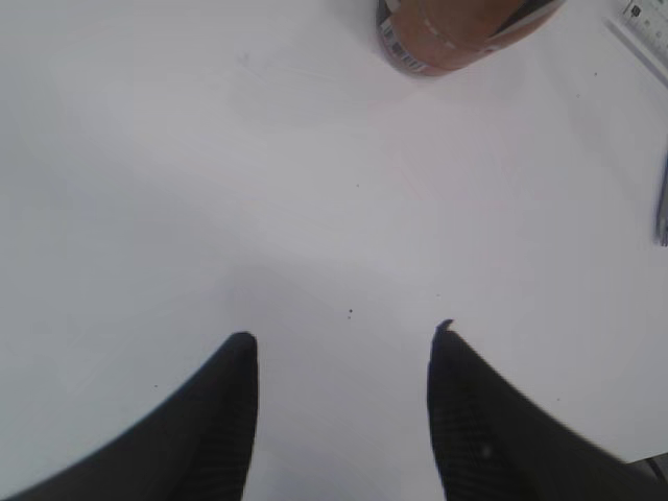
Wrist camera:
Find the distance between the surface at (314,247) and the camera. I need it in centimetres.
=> 26.6 cm
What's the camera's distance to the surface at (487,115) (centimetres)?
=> 28.3 cm
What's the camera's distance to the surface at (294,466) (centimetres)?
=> 27.4 cm
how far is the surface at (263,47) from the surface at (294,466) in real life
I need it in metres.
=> 0.215 m
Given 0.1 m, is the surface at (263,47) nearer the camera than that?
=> no
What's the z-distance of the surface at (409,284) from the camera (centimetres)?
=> 28.1 cm
